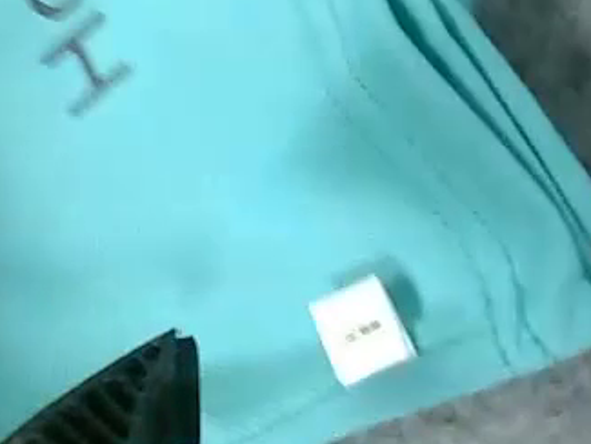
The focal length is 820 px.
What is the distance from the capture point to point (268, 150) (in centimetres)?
17.7

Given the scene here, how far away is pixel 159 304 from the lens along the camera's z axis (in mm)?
187

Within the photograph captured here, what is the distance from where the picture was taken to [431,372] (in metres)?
0.16

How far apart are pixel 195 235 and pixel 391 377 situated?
54 mm

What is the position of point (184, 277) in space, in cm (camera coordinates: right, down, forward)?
(-2.5, 1.3, 18.6)

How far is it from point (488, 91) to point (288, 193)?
0.155 ft

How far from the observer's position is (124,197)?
0.621 feet

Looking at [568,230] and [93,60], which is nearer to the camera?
[568,230]

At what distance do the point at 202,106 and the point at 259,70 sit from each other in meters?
0.01

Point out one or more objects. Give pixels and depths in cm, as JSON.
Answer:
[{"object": "little white tag", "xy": [362, 330], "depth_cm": 16.4}]

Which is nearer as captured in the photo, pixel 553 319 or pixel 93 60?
pixel 553 319

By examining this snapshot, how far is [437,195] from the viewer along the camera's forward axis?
161 millimetres

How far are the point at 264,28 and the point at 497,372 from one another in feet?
0.28

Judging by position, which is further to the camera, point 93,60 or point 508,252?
point 93,60

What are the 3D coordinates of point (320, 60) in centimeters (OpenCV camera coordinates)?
(0.5, -3.2, 16.8)

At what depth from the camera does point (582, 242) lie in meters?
0.15

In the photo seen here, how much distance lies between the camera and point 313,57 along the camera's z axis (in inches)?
6.65

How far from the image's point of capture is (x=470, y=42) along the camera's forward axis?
149 mm
